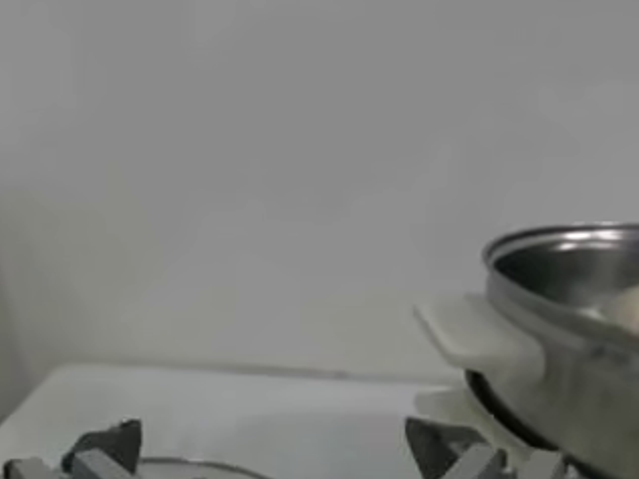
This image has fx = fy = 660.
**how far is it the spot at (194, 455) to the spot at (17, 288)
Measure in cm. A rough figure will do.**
31 cm

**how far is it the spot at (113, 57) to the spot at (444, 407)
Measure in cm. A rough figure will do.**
49 cm

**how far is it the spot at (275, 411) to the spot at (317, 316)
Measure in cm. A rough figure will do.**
12 cm

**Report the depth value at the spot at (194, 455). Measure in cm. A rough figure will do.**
56 cm

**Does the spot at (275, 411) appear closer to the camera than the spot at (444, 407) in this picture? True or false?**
False

